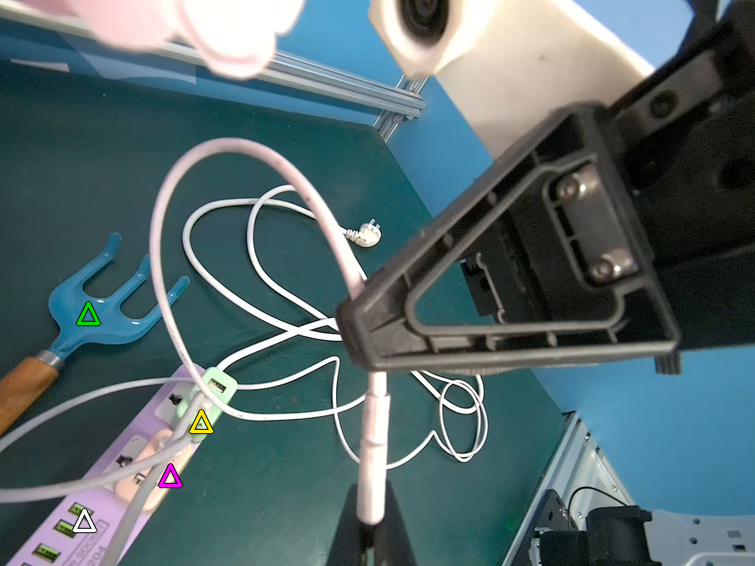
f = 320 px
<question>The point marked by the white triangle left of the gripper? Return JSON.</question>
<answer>{"answer": true}</answer>
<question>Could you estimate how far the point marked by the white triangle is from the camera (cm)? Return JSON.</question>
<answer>{"answer_cm": 19.5}</answer>
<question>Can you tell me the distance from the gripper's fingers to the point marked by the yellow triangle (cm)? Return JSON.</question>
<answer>{"answer_cm": 16.7}</answer>
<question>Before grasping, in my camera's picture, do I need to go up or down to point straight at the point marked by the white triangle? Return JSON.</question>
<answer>{"answer": "down"}</answer>
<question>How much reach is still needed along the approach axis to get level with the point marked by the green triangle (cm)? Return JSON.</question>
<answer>{"answer_cm": 16.5}</answer>
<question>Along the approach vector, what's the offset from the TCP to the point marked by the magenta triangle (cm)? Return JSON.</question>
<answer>{"answer_cm": 8.1}</answer>
